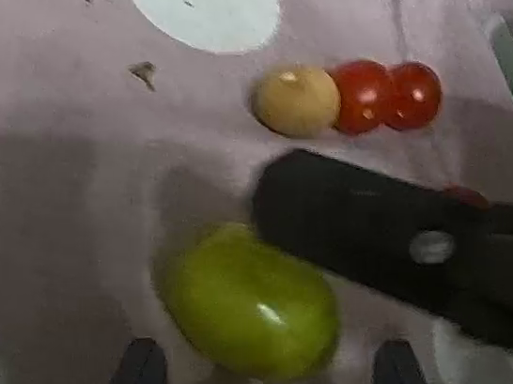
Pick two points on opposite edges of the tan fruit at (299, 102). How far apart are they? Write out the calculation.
Real size: about 3.0 cm
Opposite edges: (250, 102), (340, 102)
Apparent size = 340 - 250 = 90 px
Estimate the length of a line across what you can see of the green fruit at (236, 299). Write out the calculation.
Real size: about 4.7 cm
Opposite edges: (169, 257), (332, 360)
Apparent size = sqrt((332 - 169)^2 + (360 - 257)^2) = 193 px
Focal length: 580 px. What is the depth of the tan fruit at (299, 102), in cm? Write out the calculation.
Distance = focal length * real size / apparent size = 580 * 3.0 / 90 = 19.3 cm
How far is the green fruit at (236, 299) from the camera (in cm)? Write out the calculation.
Distance = focal length * real size / apparent size = 580 * 4.7 / 193 = 14.1 cm
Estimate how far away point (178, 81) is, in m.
0.19
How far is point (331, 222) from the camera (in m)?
0.10
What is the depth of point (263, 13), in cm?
22.9
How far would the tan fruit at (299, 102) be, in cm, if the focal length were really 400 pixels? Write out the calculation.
Distance = focal length * real size / apparent size = 400 * 3.0 / 90 = 13.3 cm
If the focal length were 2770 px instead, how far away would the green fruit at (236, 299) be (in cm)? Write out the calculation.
Distance = focal length * real size / apparent size = 2770 * 4.7 / 193 = 67.5 cm
